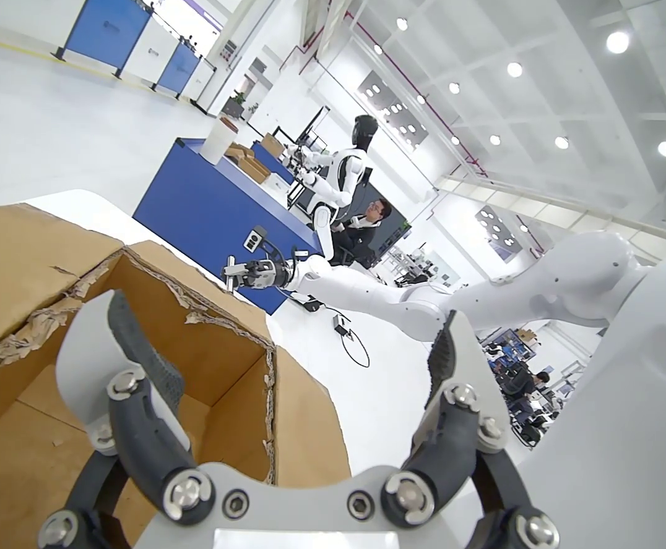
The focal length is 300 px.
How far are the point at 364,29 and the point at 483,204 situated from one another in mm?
4843

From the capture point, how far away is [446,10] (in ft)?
17.751

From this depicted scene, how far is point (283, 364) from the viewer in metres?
0.390

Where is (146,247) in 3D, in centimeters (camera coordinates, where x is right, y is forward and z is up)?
(-25.1, 37.5, 3.8)

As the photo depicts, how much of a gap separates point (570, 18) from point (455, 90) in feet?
10.274

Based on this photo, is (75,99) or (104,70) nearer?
(75,99)

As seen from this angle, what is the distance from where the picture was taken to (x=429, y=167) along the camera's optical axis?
8007 millimetres

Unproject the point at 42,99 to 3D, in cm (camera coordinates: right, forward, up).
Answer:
(-231.6, 208.3, 143.8)

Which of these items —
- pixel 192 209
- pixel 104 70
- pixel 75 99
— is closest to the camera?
pixel 192 209

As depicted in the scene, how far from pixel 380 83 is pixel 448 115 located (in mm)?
1811

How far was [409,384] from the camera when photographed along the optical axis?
10.783 feet

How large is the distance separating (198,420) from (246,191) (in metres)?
0.815

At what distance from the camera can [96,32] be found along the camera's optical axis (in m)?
3.373

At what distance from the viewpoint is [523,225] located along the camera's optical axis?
7383 millimetres

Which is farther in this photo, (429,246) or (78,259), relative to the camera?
(429,246)

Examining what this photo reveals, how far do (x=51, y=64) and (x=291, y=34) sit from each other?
5.734 m

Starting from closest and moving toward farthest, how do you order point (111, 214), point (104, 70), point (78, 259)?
point (78, 259) → point (111, 214) → point (104, 70)

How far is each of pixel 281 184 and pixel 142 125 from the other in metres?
2.295

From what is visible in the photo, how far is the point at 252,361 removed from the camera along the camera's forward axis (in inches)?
15.97

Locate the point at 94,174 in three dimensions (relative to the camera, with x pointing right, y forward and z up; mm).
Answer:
(-1652, 1890, 714)

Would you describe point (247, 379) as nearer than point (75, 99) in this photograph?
Yes

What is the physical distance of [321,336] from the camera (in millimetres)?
2605

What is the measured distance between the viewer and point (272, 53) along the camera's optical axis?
274.14 inches
